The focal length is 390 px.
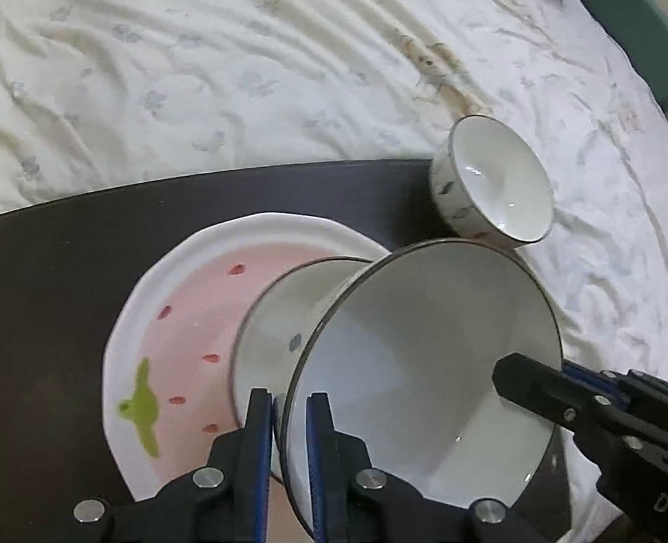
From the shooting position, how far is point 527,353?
14.2cm

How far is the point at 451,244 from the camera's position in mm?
125

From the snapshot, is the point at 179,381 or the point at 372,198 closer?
the point at 179,381

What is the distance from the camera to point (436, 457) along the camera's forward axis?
5.74 inches

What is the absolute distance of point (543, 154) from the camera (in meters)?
0.39

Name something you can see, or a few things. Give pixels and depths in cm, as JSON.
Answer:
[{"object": "dark board", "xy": [33, 304], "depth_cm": 18.7}, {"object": "pink plate", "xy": [172, 354], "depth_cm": 18.8}]

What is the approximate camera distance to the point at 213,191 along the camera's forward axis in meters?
0.25

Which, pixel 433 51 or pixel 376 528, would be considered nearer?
pixel 376 528

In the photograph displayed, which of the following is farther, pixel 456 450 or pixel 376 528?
pixel 456 450

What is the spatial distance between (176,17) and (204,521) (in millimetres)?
387

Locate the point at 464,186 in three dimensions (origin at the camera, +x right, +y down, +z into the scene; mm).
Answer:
(92, -60, 257)

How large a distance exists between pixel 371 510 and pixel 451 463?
95 millimetres

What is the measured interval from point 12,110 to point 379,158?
30.7cm

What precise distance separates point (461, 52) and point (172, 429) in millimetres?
464

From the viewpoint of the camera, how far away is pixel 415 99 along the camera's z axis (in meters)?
0.35

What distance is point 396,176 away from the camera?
31.3 cm

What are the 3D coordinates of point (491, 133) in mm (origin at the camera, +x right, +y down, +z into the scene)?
(138, -121, 303)

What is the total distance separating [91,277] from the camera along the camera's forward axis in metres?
0.21
